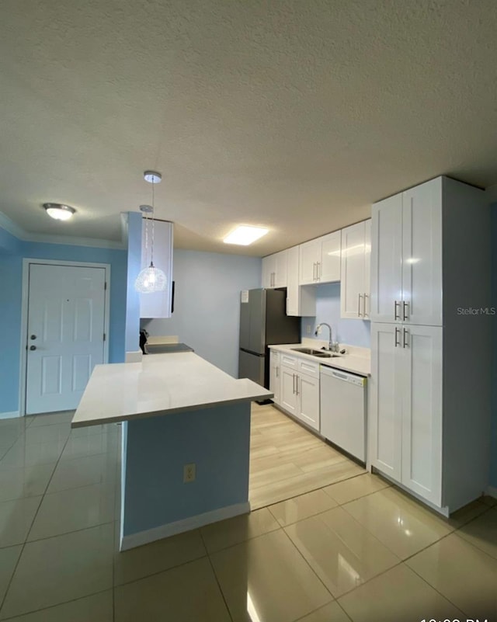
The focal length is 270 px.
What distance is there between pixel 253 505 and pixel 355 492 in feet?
2.77

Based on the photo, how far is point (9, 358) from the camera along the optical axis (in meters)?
3.60

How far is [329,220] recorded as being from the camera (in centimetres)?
289

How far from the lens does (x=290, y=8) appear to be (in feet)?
2.85

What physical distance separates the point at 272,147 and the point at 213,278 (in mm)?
3213

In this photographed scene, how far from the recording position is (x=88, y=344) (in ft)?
13.1

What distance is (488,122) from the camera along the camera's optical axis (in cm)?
137

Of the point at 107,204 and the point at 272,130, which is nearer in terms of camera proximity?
the point at 272,130

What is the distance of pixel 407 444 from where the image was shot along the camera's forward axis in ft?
7.02

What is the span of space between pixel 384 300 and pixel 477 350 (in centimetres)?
76

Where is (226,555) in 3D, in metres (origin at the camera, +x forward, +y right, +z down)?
(1.61, -0.13, 1.44)

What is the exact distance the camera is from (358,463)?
8.62 feet

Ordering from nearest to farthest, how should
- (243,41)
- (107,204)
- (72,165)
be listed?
(243,41), (72,165), (107,204)

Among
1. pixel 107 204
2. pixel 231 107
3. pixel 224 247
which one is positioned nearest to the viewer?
pixel 231 107

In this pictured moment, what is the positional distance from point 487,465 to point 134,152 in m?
3.49

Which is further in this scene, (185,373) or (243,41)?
(185,373)

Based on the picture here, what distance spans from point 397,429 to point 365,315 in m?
1.11

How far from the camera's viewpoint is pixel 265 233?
3.39 meters

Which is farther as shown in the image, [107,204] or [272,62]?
[107,204]

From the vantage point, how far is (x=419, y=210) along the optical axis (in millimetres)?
2061

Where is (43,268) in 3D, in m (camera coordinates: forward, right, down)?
(3.79, -2.84, -0.59)

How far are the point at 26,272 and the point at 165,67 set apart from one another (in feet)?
12.4

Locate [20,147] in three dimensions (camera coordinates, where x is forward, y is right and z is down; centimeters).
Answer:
(165, -138, -99)
